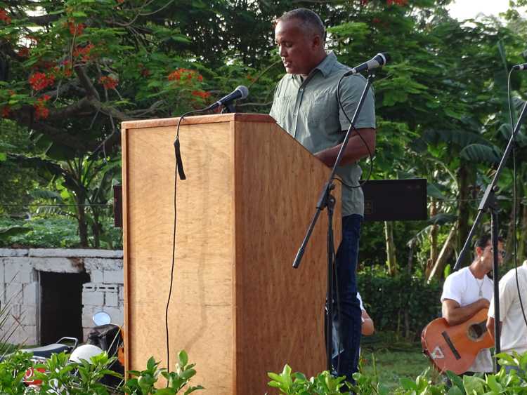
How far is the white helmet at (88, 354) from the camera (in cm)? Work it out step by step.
Opposite edges: (71, 353), (103, 353)
Physical span across the line of sight ≈ 20.0 cm
Span in the image = 103 - 71 = 32 px
Focal length ≈ 1380 px
Distance from the camera = focal length * physical span / span in the image = 1380 * 20.0 / 32 = 862.5 cm
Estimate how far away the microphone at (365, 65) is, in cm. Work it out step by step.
Opposite edges: (346, 75), (386, 53)
Physical span across the line of sight ≈ 18.7 cm
Span in the image = sqrt((386 - 346)^2 + (75 - 53)^2) = 46 px
Distance from the camera = focal length * physical span / span in the image = 1380 * 18.7 / 46 = 561.0 cm
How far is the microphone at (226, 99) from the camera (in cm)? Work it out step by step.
Opposite edges: (207, 110), (244, 85)
Physical span across the line of sight ≈ 17.4 cm
Span in the image = sqrt((244 - 207)^2 + (110 - 85)^2) = 45 px
Distance from the camera = focal length * physical span / span in the image = 1380 * 17.4 / 45 = 533.6 cm
